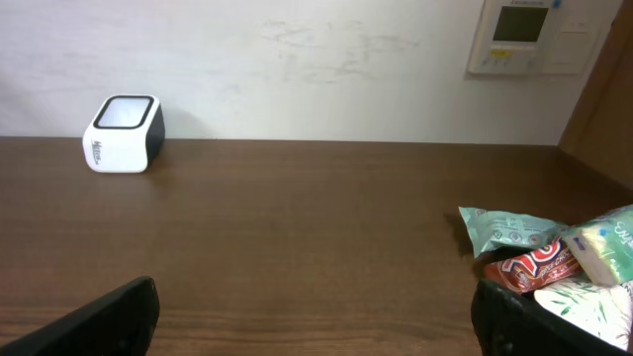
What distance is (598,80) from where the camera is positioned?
585 millimetres

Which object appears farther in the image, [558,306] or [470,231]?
[470,231]

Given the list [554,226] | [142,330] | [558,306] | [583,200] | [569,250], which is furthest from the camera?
[583,200]

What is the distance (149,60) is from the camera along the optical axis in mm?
547

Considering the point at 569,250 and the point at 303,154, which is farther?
the point at 303,154

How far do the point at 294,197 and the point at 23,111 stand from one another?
534 mm

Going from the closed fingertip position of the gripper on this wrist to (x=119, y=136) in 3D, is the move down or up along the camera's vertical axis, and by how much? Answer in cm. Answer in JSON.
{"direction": "up", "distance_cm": 9.3}

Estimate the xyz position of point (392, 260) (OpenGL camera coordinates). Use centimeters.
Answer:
(8.6, -9.2, -35.1)

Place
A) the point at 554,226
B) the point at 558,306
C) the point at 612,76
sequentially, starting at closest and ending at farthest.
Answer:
1. the point at 558,306
2. the point at 554,226
3. the point at 612,76

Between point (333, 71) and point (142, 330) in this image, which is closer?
point (142, 330)

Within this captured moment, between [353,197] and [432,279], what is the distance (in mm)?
166

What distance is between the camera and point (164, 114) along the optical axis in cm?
59.4

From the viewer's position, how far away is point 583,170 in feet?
1.886

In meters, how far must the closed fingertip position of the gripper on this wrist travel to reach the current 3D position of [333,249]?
0.273

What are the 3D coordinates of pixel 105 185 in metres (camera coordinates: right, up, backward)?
(-0.300, -0.012, -0.459)

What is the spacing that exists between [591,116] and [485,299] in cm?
71.4

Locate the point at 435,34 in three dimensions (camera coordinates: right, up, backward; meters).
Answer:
(0.210, 0.246, -0.549)

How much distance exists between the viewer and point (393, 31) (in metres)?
0.545

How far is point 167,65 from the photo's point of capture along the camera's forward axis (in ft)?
1.812

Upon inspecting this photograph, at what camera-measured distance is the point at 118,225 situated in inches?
15.01

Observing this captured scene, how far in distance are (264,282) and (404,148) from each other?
409mm

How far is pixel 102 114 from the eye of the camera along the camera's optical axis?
49.8 centimetres

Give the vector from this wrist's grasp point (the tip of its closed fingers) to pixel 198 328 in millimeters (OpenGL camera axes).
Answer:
(-97, -93, -174)

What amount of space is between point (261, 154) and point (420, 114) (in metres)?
0.315

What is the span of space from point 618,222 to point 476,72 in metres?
0.373

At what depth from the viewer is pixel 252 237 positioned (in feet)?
1.226

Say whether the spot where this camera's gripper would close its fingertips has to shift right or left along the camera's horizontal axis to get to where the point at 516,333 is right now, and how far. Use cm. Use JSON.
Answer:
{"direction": "right", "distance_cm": 4.8}
